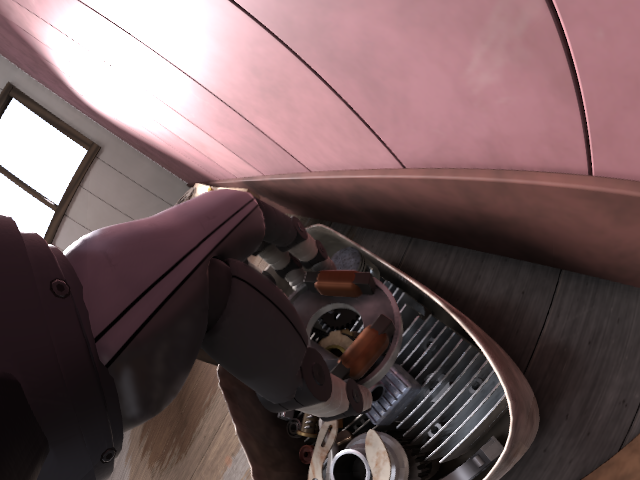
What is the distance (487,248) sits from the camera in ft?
1.158

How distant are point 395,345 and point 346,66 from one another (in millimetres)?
208

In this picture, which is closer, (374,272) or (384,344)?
(384,344)

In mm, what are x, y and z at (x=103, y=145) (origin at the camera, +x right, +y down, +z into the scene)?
(-1216, -531, 1301)

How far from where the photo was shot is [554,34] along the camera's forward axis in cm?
9.3

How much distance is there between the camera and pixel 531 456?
198 millimetres

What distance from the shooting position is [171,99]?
1.505 ft

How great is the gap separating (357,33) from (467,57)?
7.8 cm

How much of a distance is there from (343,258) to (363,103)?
0.189m

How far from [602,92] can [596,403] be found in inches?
11.47

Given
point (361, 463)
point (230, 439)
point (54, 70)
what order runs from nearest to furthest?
point (361, 463) < point (230, 439) < point (54, 70)

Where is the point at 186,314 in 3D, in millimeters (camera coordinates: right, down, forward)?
(-28, 16, 57)

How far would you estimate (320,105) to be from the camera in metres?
0.286

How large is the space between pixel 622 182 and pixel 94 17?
63.0cm

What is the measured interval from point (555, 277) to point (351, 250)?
0.264 meters

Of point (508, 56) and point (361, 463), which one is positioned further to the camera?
point (361, 463)

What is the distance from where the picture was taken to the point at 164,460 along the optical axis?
2.240 feet

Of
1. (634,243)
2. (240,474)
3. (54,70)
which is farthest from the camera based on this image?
(54,70)

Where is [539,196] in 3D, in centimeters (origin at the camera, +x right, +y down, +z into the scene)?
(18.5, -3.7, 20.1)

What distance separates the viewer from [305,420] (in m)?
0.318

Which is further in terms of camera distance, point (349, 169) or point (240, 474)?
point (240, 474)

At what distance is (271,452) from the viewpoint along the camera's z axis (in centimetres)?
30.3

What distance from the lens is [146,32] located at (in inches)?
10.51
